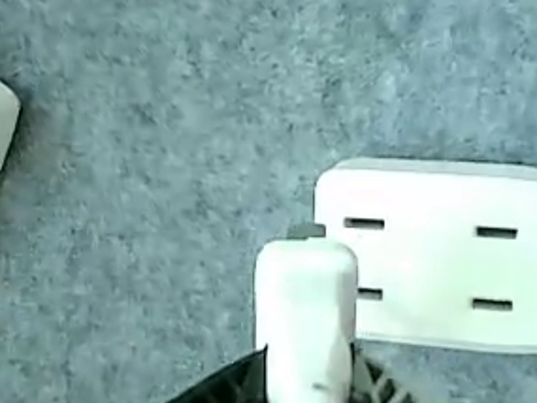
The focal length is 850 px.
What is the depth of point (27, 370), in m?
0.203
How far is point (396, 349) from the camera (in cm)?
16.9
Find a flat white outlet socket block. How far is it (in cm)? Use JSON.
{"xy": [475, 260], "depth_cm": 13.9}
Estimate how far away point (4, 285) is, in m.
0.199
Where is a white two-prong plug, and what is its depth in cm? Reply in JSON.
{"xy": [308, 336], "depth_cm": 12.5}
